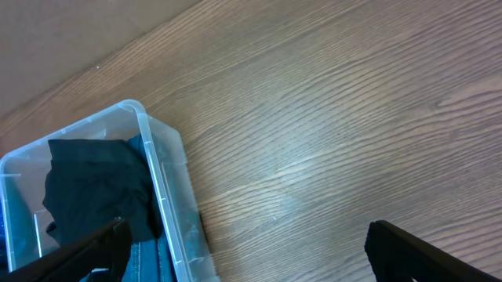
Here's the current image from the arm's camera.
The gap between the jaw tips and the black garment at 98,181 is about 36.8cm.
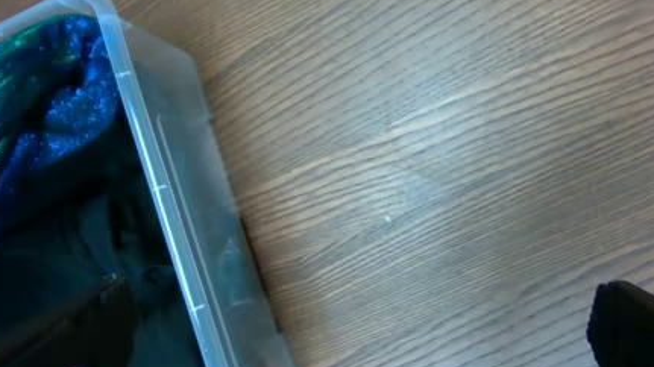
The gap between the jaw tips and the long black garment at 91,238 is about 34.2cm.
